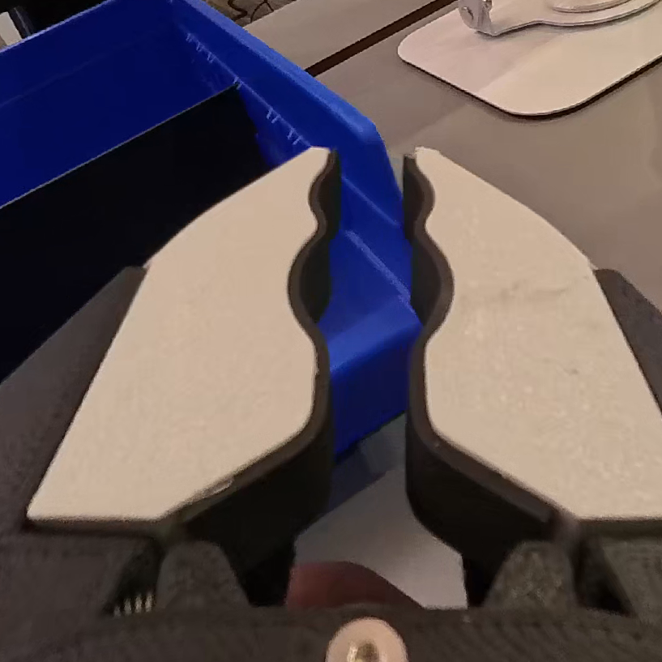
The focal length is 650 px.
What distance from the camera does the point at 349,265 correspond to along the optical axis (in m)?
0.259

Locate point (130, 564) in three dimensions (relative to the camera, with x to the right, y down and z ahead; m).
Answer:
(-0.018, 0.020, 0.066)

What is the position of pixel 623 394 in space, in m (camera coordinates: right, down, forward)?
(0.034, 0.006, 0.076)

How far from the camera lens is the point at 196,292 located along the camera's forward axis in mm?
92

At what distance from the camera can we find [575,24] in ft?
1.163

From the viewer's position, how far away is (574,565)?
0.065 m

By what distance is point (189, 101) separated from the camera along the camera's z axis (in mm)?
385

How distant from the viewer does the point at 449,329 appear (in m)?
0.084

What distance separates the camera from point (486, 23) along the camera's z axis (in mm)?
371

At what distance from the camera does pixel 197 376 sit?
3.17 inches

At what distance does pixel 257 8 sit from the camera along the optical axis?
3.168 metres
